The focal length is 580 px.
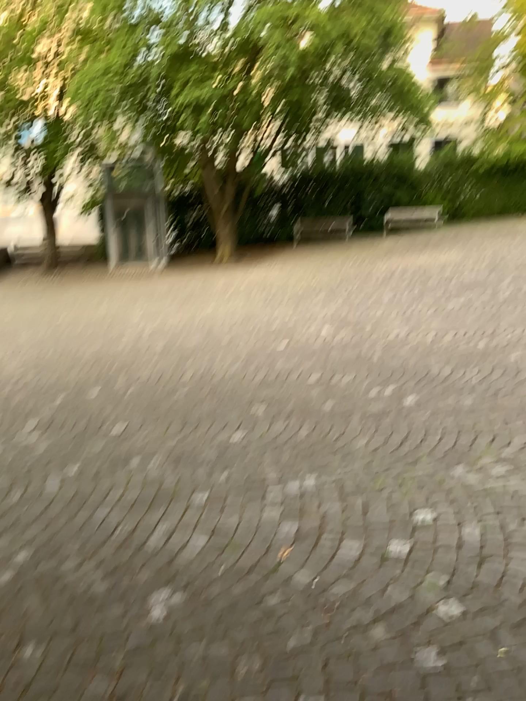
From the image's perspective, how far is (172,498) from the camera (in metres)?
3.35

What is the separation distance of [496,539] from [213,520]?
1.39 metres

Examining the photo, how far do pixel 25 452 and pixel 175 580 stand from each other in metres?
2.17

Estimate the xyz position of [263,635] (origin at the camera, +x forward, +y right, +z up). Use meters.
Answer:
(2.26, 0.00, -1.11)

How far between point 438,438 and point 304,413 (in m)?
1.09

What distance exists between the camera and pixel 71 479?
3.73 metres

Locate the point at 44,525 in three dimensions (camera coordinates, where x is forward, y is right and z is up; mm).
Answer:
(3197, -1206, -972)

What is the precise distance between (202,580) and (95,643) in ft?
1.67

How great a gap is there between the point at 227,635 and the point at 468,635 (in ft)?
2.98

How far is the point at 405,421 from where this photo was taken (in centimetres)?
418

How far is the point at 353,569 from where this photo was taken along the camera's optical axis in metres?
2.57

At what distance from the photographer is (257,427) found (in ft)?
14.3

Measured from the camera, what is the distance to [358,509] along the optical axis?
3.04 m

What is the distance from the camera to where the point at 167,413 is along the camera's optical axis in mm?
4844

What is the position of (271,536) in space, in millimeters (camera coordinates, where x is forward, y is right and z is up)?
(2881, 35, -930)

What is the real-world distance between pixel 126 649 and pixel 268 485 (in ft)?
4.38

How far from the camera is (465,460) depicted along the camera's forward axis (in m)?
3.48

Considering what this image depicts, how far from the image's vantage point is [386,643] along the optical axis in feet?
7.06
